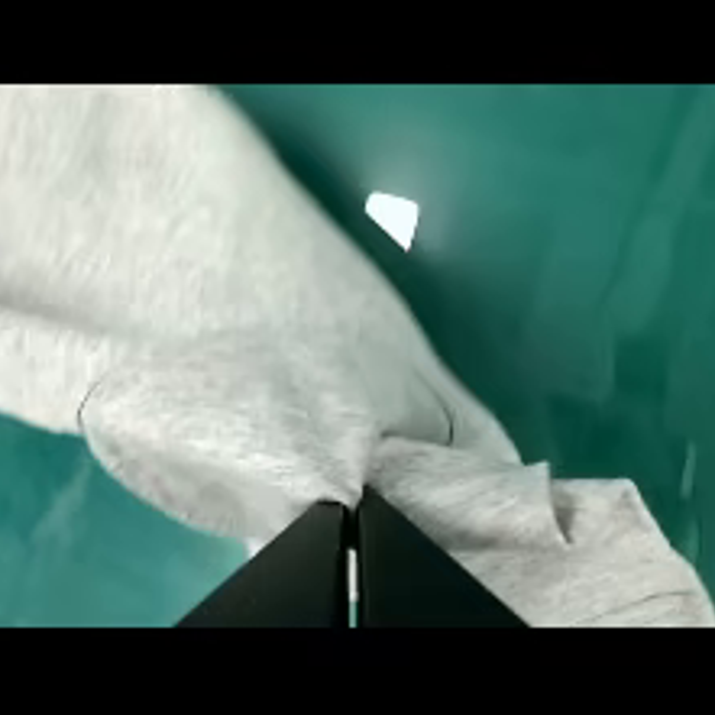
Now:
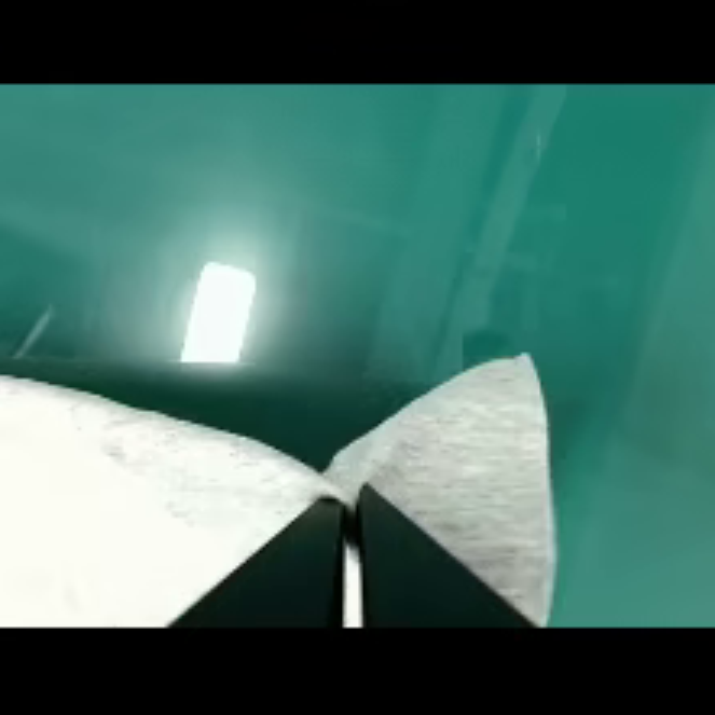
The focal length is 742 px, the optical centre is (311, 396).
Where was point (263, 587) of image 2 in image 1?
on the gripper
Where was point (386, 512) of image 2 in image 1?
on the gripper
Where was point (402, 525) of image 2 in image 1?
on the gripper
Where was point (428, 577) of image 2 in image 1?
on the gripper
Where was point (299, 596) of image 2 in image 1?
on the gripper
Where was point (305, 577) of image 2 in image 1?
on the gripper
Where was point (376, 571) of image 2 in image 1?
on the gripper
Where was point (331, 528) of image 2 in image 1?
on the gripper
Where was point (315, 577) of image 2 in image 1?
on the gripper
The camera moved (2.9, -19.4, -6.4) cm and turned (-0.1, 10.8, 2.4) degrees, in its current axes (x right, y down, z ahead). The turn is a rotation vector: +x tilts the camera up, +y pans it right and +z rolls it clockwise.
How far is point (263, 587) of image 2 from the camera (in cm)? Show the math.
In image 1: it moves with the camera, so can't triangulate
Estimated depth ≈ 11.6 cm
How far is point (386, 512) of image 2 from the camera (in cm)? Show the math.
In image 1: it moves with the camera, so can't triangulate
Estimated depth ≈ 15.3 cm
